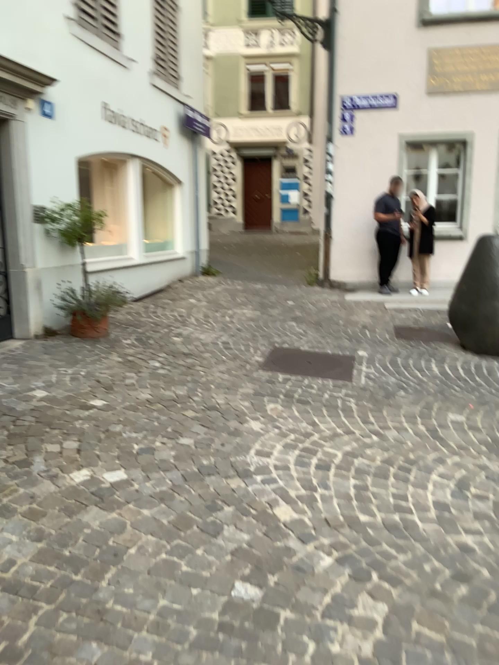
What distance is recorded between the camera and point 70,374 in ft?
14.2

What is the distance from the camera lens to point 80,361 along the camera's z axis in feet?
15.5

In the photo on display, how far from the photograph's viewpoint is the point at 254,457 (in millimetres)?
3158

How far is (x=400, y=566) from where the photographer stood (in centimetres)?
232

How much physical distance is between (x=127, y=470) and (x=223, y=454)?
57cm

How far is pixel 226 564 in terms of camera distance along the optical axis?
2.20 meters

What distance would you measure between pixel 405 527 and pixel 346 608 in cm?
71

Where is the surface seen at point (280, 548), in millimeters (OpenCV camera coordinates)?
(128, 927, 2338)

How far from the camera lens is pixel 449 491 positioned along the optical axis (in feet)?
9.92

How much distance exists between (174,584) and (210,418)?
5.47 feet

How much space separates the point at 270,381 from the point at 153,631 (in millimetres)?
2831

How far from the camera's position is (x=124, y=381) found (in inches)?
168

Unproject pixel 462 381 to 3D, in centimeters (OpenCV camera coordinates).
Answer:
(190, 46, 491)

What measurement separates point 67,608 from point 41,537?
434mm

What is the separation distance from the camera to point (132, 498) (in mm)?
2586

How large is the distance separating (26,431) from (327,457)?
178 cm

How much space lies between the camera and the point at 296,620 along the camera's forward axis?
1.94 metres

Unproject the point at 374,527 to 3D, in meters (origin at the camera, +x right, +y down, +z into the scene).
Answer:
(0.58, 0.93, 2.58)
